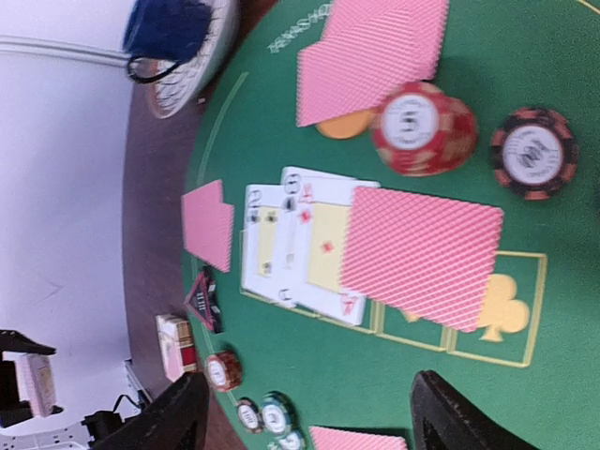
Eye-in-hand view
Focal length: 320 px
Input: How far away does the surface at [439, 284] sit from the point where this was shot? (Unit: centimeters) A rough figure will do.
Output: 15 centimeters
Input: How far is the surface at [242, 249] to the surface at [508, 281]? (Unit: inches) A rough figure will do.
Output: 8 inches
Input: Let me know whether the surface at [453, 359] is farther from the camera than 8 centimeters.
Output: Yes
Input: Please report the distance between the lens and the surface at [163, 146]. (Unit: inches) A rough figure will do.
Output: 16 inches
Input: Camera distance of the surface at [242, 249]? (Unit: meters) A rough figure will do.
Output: 0.27 meters
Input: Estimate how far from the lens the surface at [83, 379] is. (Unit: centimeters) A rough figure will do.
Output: 58 centimeters
